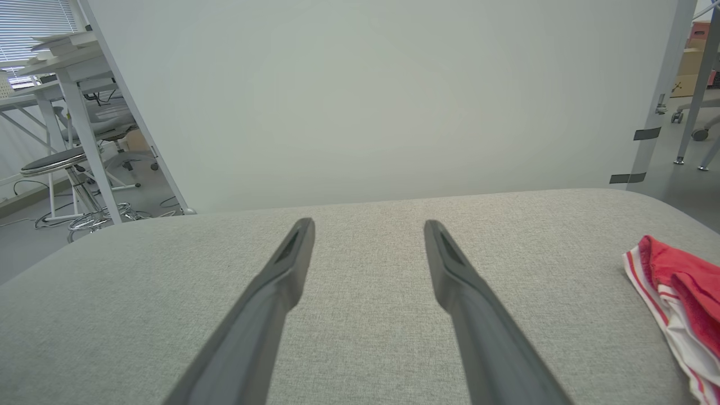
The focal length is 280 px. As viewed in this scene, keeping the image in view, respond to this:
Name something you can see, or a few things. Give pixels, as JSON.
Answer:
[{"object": "garment", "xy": [678, 292]}]

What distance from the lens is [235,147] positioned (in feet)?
2.40

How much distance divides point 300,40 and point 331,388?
602mm

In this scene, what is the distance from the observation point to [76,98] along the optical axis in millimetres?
922

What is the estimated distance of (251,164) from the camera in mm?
747

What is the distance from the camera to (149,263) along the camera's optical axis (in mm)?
394

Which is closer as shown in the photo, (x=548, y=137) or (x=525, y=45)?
(x=525, y=45)

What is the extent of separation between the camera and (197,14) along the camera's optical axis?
0.58 m

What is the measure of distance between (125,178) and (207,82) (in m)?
2.40

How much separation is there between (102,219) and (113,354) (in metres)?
1.56

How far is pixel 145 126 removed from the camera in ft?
2.53

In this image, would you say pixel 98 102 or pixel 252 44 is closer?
pixel 252 44

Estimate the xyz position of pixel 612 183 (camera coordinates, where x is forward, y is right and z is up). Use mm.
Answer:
(564, 536, 38)

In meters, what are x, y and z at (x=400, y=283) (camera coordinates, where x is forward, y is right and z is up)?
(0.283, 0.043, -0.085)

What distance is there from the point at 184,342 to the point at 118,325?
0.339 feet

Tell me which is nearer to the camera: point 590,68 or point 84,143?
point 590,68

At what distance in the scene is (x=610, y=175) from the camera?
1.831ft

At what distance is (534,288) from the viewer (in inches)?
10.03
